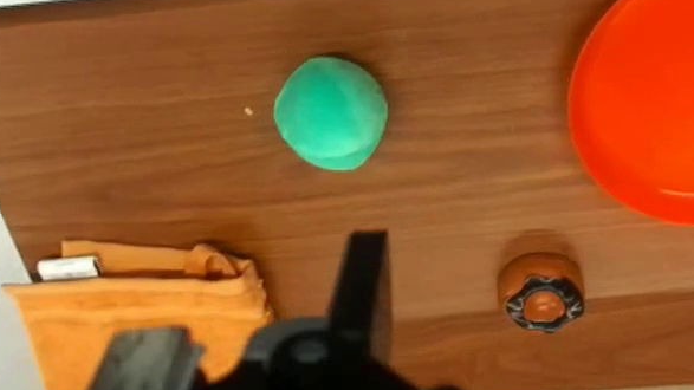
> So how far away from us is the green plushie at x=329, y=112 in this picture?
0.489m.
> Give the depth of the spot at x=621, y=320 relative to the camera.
0.614m.
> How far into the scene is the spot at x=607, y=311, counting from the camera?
0.612m.
